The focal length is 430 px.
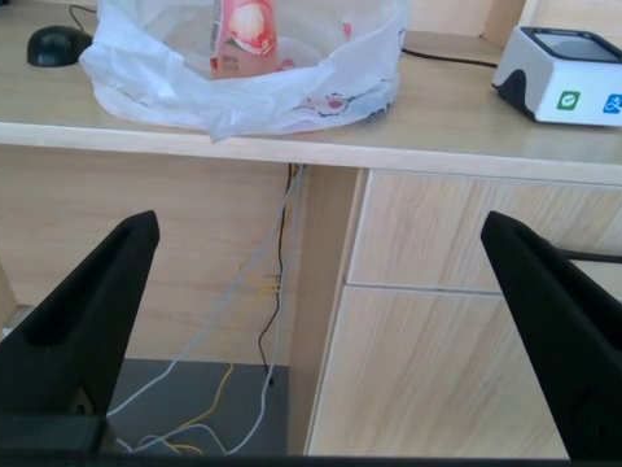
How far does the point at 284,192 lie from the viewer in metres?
0.865

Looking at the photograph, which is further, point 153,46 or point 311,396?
point 311,396

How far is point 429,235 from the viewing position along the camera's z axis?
412 mm

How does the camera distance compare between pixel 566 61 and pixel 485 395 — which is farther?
pixel 485 395

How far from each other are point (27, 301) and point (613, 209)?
1248 mm

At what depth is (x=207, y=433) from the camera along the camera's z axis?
1.053 m

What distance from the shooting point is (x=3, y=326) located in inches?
39.66

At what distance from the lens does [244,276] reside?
1.000 metres

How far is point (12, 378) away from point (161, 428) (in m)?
1.140

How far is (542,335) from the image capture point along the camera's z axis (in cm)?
10.3

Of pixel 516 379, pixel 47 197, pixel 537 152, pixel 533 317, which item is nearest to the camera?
pixel 533 317

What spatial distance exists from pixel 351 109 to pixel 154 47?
0.561ft

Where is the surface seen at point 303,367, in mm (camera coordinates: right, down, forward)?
(-14, 226, 710)

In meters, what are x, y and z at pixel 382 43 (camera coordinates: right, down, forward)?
(0.067, -0.178, 0.404)

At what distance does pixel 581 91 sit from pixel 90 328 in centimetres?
47.1

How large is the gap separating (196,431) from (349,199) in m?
0.903

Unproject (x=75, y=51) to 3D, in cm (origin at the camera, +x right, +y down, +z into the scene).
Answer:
(-25.5, -19.7, 44.8)

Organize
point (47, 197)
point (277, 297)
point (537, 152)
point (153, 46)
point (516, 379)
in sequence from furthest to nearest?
1. point (277, 297)
2. point (47, 197)
3. point (516, 379)
4. point (537, 152)
5. point (153, 46)

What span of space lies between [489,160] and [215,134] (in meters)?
0.230

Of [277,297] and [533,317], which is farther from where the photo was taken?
[277,297]

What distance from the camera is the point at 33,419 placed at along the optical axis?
0.204 feet

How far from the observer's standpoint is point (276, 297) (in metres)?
1.040

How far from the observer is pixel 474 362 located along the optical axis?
0.524 m
